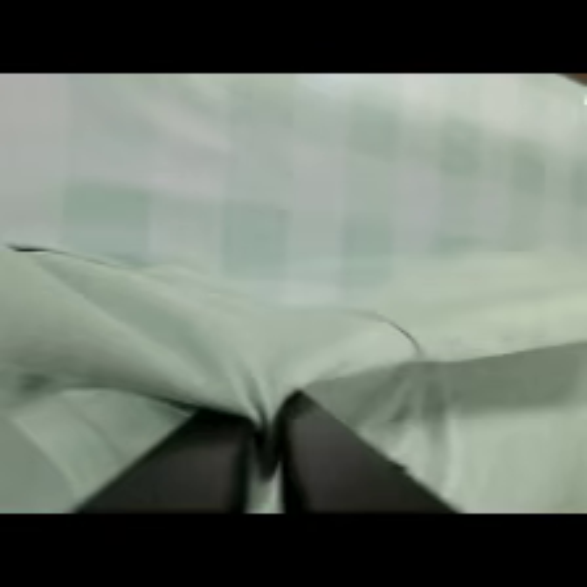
Is point [127, 132] nearer the camera than point [373, 100] is? Write 1 for yes and 0 for no. 1
Point [197, 205] from point [373, 100], distance (mm)? No need to be exact. About 128 mm.
Guess how far point [197, 205] is from the lens. I need it in mm. No need to be exact. About 291 mm.
